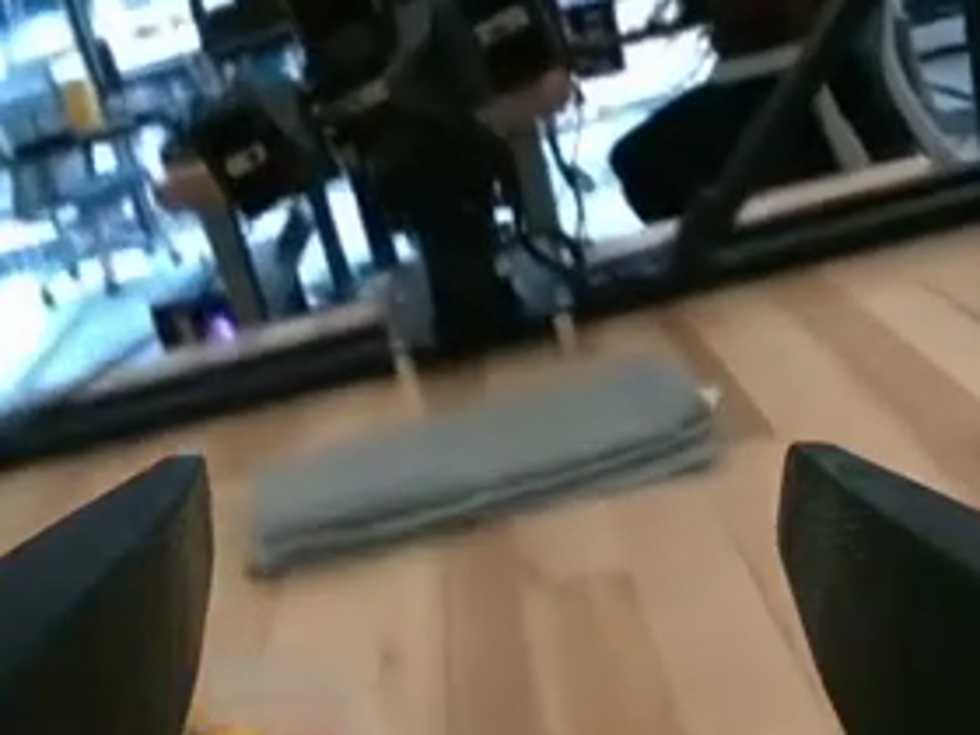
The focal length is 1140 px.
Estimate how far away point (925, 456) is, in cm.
48.3
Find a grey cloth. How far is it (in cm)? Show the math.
Pixel: (610, 428)
Opposite edges: (255, 514), (703, 405)
Size in the image = sqrt((703 - 255)^2 + (514 - 405)^2) = 461 px
Physical size: about 22.8 cm
Depth = focal length * physical size / size in the image = 1140 * 22.8 / 461 = 56.4 cm
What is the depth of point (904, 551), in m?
0.084
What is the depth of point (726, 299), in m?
0.723
